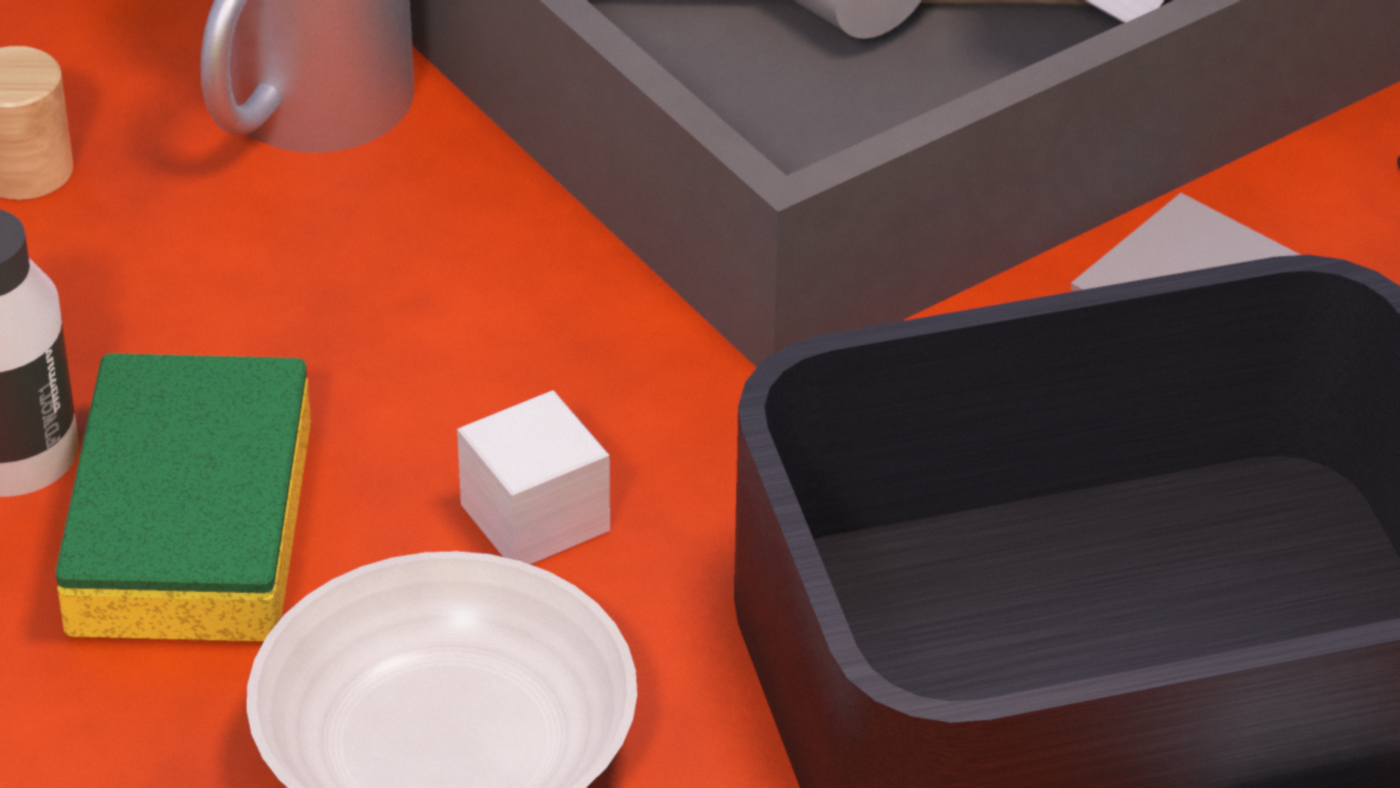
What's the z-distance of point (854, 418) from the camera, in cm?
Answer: About 118.0 cm.
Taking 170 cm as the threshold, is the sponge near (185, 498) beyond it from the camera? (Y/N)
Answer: N.
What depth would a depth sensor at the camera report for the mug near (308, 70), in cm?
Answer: About 133.3 cm.
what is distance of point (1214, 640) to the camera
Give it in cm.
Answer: About 118.0 cm.
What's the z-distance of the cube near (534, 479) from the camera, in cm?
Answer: About 118.4 cm.
